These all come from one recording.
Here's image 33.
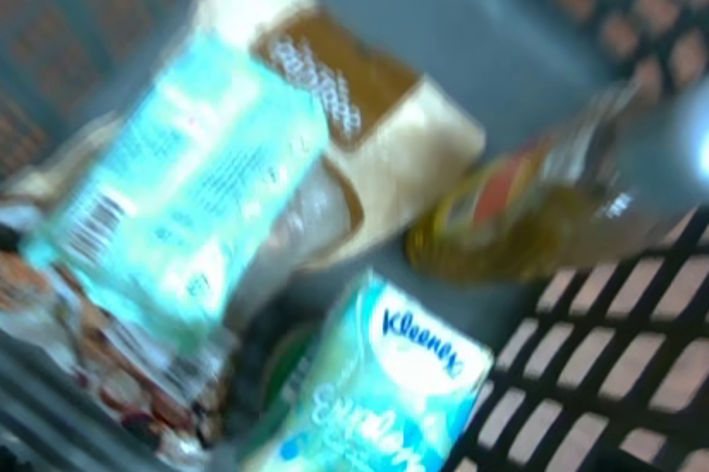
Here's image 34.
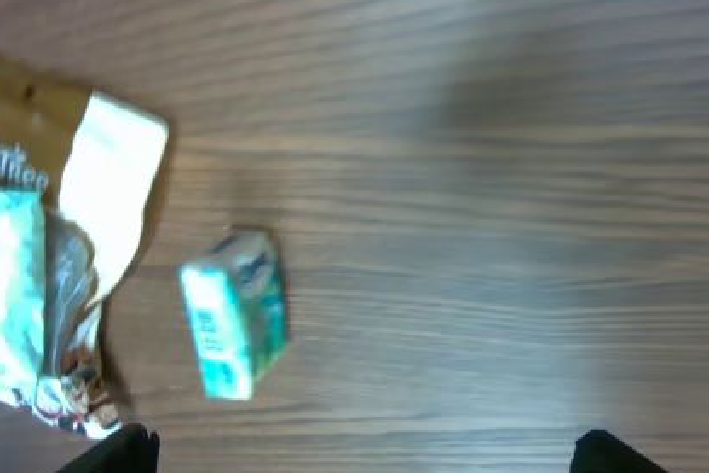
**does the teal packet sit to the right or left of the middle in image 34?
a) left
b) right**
a

